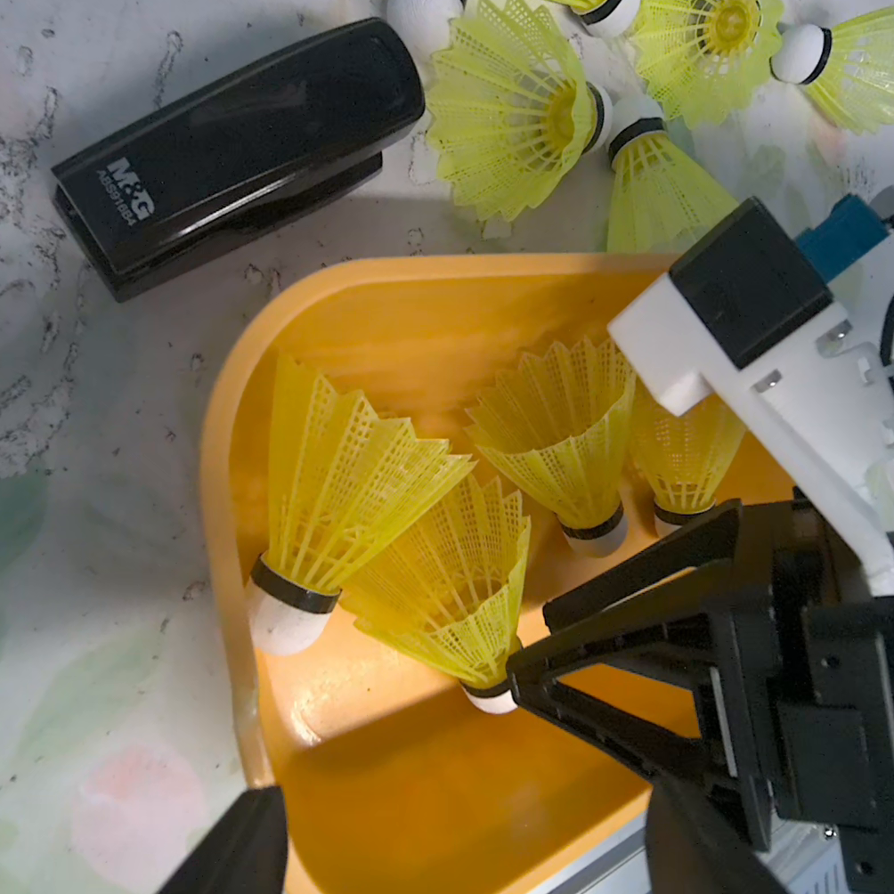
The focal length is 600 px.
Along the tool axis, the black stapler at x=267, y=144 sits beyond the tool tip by 11.6 cm.
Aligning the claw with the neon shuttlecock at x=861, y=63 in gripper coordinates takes 22.5 cm to the right and 12.1 cm up.
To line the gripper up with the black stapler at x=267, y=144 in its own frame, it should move 5.3 cm to the left and 8.5 cm up.
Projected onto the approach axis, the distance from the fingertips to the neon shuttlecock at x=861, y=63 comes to 33.4 cm.
